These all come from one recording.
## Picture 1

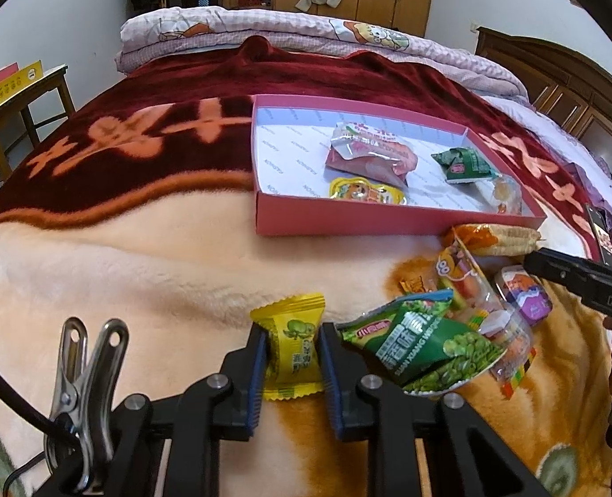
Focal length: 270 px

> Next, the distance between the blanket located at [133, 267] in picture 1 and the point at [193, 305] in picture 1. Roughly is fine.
About 48 millimeters.
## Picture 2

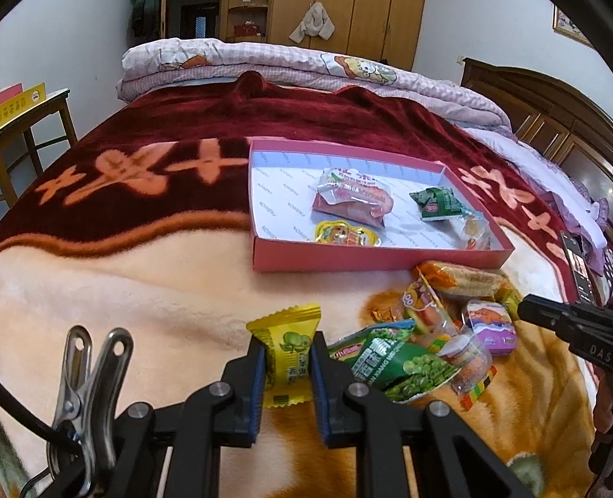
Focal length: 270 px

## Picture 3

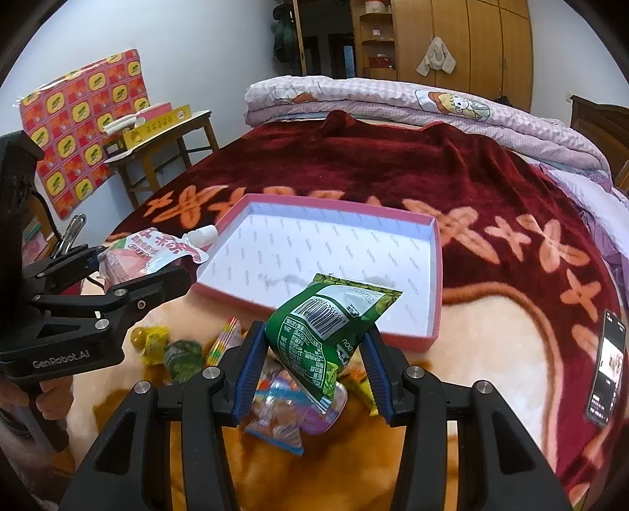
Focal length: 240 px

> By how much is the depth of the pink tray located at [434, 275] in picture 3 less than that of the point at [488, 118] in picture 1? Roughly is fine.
276 millimeters.
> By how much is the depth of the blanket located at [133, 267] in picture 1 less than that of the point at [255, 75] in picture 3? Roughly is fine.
1778 millimeters.
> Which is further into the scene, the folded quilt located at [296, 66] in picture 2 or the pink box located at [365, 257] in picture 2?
The folded quilt.
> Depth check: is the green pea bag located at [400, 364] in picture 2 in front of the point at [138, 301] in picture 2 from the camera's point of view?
Yes.
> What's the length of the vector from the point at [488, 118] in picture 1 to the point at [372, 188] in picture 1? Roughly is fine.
About 614 millimeters.
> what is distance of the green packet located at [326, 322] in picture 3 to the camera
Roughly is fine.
About 103 millimeters.
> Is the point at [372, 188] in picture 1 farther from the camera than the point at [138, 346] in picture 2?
Yes.
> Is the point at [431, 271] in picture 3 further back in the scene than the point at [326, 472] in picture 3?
Yes.
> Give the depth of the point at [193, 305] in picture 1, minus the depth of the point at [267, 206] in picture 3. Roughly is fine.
-233 millimeters.
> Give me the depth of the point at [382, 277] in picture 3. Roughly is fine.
About 262 millimeters.
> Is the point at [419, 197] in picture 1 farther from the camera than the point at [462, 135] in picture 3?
No.
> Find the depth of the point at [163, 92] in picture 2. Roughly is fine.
About 632 millimeters.
